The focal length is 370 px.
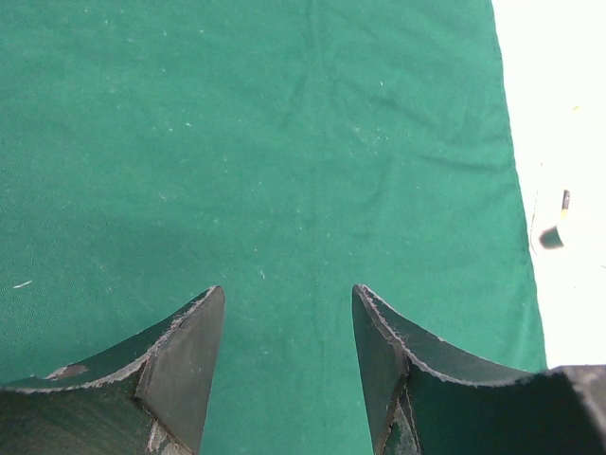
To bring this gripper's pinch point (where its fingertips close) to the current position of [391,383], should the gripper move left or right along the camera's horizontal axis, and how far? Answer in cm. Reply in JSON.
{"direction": "right", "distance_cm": 2.8}

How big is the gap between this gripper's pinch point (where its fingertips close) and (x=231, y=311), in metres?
0.096

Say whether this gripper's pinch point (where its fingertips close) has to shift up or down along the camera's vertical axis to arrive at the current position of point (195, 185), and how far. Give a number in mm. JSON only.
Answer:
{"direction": "up", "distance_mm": 53}

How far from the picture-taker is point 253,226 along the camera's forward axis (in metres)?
0.250

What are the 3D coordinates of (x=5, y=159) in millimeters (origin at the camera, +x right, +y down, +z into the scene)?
(-154, -36, 185)

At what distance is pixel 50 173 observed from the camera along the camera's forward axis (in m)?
0.194

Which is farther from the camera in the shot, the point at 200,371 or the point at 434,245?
the point at 434,245

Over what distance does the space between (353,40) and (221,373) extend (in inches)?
11.87

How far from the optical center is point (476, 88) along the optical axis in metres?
0.433

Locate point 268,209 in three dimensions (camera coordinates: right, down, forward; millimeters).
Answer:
(-28, -14, 258)

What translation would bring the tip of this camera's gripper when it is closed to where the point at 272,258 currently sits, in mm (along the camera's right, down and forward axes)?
(-17, -6, 105)

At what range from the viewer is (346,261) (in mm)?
285

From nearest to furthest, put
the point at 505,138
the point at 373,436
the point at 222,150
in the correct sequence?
1. the point at 373,436
2. the point at 222,150
3. the point at 505,138

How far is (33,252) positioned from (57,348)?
0.050m

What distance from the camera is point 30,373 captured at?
175mm

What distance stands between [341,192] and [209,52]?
14.0 cm

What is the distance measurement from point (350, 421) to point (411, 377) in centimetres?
21.8

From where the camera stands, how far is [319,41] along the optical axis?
1.034 ft

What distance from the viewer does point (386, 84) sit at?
350mm

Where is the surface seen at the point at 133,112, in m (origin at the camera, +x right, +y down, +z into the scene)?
(-0.107, -0.072, 0.223)

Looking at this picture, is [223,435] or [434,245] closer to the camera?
[223,435]

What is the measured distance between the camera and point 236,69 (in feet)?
0.874

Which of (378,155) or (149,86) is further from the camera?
(378,155)

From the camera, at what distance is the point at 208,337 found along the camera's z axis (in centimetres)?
12.2

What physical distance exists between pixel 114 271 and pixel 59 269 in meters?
0.025

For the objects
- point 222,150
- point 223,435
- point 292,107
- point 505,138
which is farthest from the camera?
point 505,138

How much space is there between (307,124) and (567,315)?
1.327 feet
